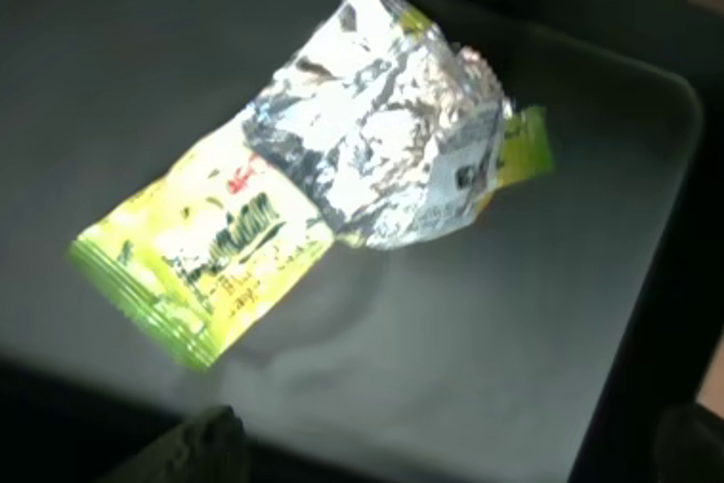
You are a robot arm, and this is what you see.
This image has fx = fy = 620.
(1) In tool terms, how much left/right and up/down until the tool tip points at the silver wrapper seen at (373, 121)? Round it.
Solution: left by 2 cm / up by 2 cm
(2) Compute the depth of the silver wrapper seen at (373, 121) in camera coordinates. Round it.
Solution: 18 cm
